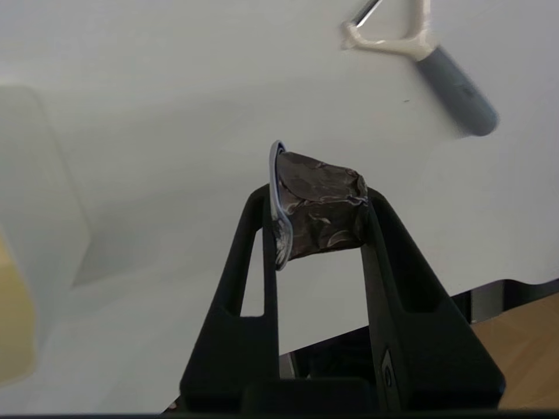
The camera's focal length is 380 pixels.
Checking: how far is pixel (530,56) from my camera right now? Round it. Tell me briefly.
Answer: Pixel (530,56) is at a depth of 12 inches.
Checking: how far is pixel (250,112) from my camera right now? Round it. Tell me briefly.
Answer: Pixel (250,112) is at a depth of 10 inches.
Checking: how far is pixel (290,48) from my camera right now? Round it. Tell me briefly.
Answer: Pixel (290,48) is at a depth of 10 inches.
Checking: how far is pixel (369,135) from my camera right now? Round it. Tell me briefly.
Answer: Pixel (369,135) is at a depth of 11 inches.
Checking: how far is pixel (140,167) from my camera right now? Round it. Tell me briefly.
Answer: Pixel (140,167) is at a depth of 10 inches.
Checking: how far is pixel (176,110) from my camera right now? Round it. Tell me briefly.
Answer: Pixel (176,110) is at a depth of 10 inches.
